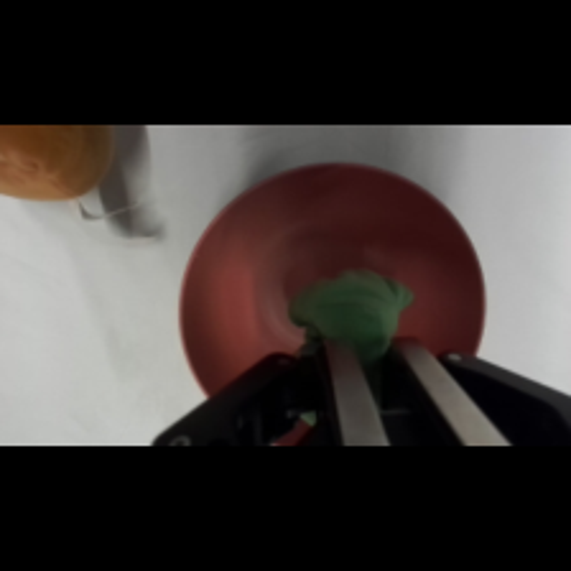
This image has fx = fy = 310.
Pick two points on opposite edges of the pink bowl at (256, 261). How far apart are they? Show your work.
Real span ≈ 15.9 cm
Opposite edges: (183, 292), (473, 247)
Span in pixels = √((473 - 183)² + (292 - 247)²) = 293 px
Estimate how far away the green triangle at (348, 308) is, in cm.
13.3
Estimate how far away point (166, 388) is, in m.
0.246
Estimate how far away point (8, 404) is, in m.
0.250
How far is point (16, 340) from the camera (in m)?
0.238
